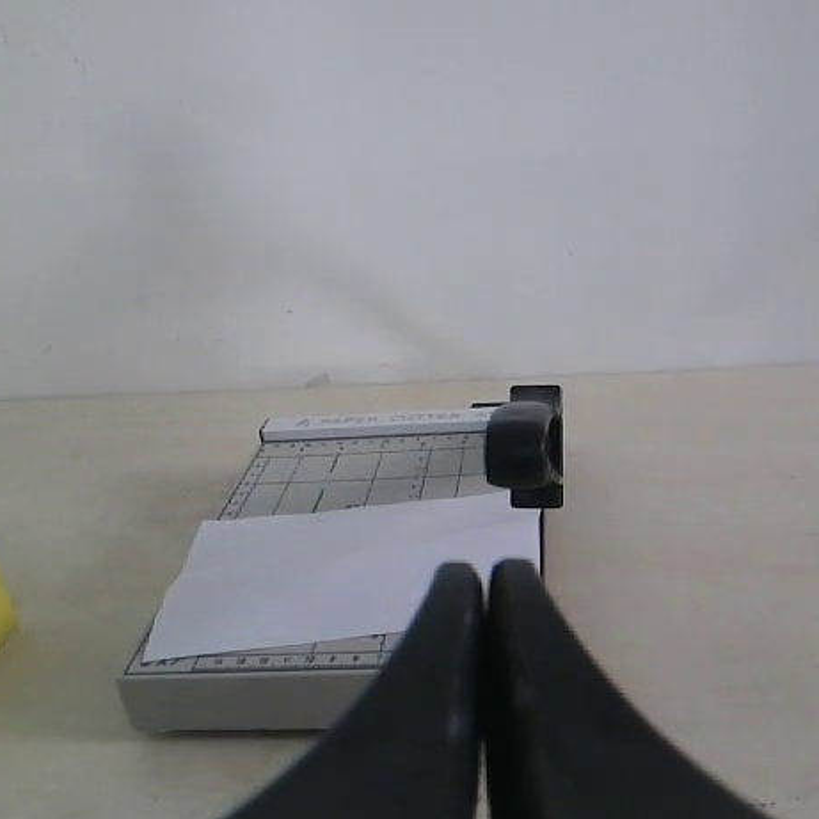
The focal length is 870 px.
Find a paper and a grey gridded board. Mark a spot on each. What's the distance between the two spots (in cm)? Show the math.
Paper: pixel (272, 581), depth: about 42.7 cm
Grey gridded board: pixel (356, 461), depth: about 52.9 cm
Offset across the image: about 5.6 cm
Depth offset = 52.9 - 42.7 = 10.2 cm
Total distance = sqrt(offset across the image^2 + depth offset^2) = sqrt(5.6^2 + 10.2^2) = 11.6 cm
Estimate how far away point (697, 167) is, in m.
0.61
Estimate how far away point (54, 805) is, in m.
0.37
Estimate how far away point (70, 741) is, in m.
0.40
